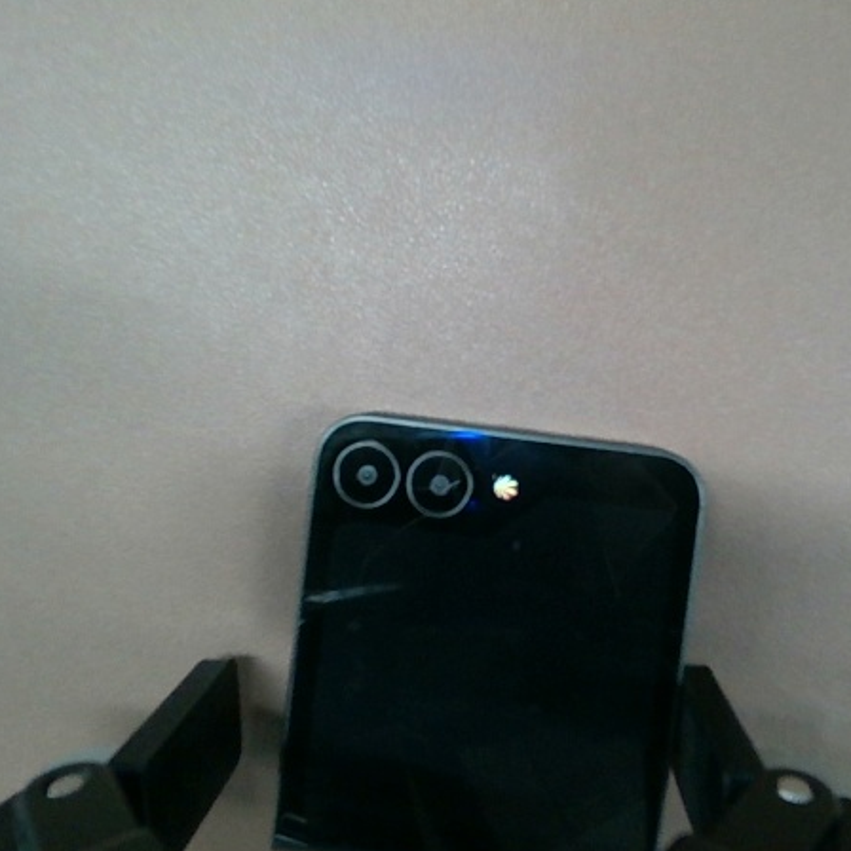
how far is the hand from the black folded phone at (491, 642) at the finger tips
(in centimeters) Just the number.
3.0

